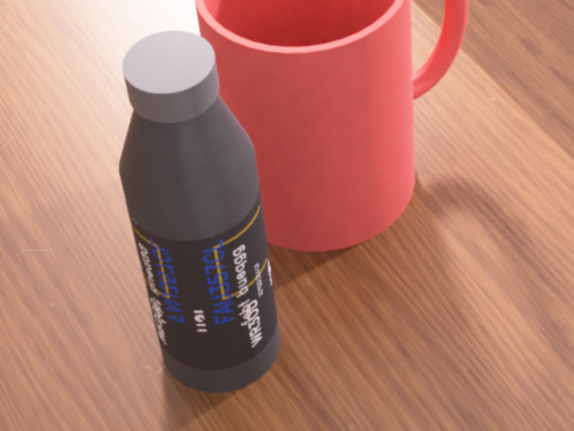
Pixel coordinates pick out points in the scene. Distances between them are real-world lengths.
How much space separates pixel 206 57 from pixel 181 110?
1.9cm

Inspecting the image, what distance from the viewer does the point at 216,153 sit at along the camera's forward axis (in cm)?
49.0

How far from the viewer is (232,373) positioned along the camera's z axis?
56.5 cm

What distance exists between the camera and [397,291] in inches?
23.60

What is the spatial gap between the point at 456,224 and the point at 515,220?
0.080 ft

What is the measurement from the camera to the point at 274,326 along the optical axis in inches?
22.48

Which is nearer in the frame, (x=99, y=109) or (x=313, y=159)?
(x=313, y=159)

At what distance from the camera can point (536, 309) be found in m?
0.588

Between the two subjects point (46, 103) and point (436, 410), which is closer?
point (436, 410)

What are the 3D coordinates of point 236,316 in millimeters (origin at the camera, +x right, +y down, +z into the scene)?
(-18, 37, 542)

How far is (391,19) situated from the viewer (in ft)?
1.786

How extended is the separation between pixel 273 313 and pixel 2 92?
20.7 centimetres

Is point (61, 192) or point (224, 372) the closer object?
point (224, 372)

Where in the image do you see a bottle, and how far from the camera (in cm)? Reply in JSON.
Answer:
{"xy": [196, 216], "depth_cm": 49.8}

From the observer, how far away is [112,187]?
2.135 ft

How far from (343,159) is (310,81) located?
0.148 ft

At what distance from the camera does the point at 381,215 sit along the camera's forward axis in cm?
61.4

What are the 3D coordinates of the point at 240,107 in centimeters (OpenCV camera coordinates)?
(-1.8, -4.1, 56.7)
